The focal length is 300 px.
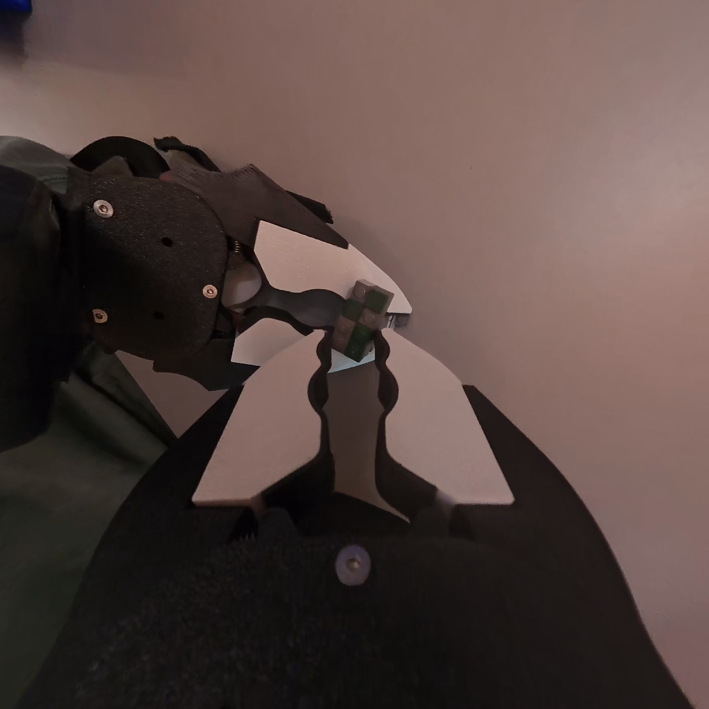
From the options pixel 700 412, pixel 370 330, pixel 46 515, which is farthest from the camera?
pixel 46 515

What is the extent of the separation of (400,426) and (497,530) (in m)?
0.030

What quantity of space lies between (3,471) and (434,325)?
306 mm

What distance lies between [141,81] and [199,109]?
0.051 meters

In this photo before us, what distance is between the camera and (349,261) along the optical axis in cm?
14.3

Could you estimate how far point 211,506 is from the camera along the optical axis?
0.062 meters

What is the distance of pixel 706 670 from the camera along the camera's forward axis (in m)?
0.195

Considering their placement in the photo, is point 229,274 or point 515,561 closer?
point 515,561

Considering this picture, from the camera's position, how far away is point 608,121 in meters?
0.142

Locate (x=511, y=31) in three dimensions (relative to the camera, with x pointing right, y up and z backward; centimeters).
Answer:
(7.6, 15.5, -14.4)

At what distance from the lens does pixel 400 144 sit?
171 mm

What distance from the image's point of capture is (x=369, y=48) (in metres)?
0.163

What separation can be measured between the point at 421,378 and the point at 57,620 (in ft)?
0.910

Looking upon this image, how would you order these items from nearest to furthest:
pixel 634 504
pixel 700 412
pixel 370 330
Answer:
1. pixel 370 330
2. pixel 700 412
3. pixel 634 504

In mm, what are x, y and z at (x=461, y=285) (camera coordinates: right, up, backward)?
(64, 41, -180)

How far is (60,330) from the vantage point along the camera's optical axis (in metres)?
0.062

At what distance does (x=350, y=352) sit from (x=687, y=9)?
0.202m

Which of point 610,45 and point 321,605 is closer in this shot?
point 321,605

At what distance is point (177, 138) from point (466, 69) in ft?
0.613

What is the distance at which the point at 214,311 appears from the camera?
13.1 cm

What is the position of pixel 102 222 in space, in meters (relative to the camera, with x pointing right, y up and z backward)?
(-0.090, 0.047, -0.107)

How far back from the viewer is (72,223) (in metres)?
0.105

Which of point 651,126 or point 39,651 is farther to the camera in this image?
point 39,651
